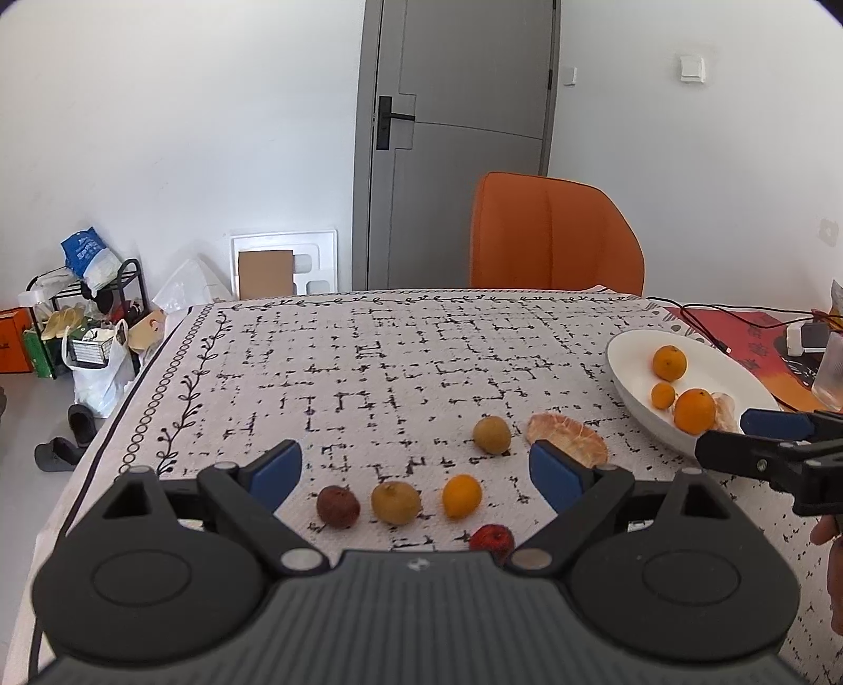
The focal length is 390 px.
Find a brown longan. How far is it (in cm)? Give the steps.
Location: (491, 433)
Endpoints: (492, 415), (492, 455)
Apparent size = 455 - 415 = 40 px
Real size ≈ 2.8 cm
Distance = focal length × real size / apparent size = 390 × 2.8 / 40 = 27.3 cm
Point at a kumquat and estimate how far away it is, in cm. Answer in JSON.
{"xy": [462, 496], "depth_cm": 21.4}
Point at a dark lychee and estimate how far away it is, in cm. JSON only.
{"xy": [337, 507], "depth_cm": 19.9}
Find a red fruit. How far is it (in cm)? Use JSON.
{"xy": [491, 539], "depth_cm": 18.7}
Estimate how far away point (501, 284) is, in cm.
73.2
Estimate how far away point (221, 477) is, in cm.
8.3
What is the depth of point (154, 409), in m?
0.27
